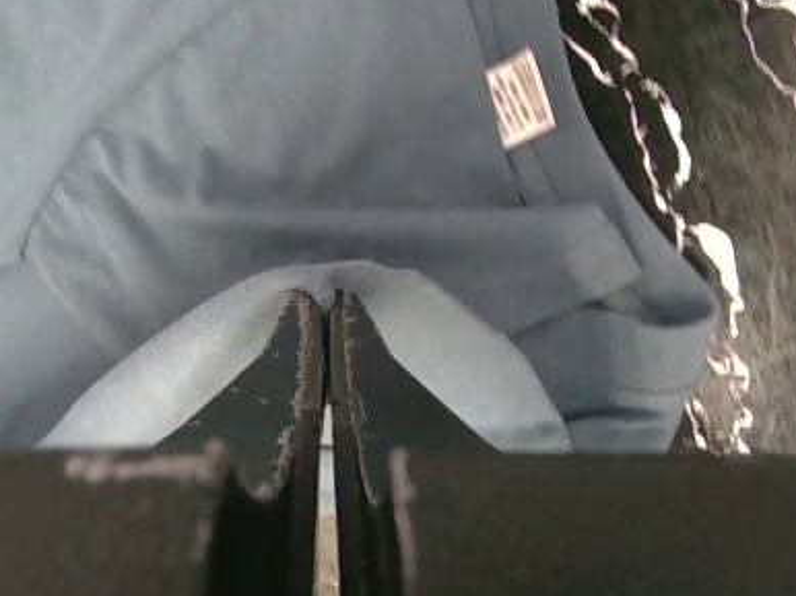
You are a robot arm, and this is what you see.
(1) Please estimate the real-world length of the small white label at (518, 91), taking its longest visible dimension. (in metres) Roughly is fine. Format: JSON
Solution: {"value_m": 0.03}
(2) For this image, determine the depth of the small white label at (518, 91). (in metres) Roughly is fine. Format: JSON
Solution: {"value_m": 0.27}
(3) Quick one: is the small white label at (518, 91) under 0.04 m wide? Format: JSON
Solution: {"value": true}
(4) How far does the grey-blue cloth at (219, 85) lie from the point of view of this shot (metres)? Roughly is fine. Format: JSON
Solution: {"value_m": 0.30}
